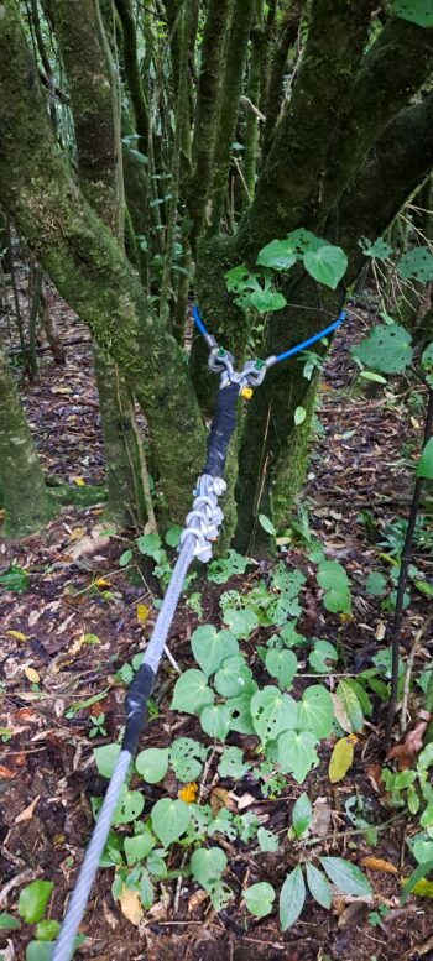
Point <418, 746> and point <9, 658> differ in depth, and the closer of them is point <418, 746>.
From the lens, the black tape wrapping seen at <222, 429> is about 1.04 m away.
As far as I can tell, point <197, 761> is 1.17 m from the camera.
Point <262, 789> appears at a camera distance of 1.16 m.
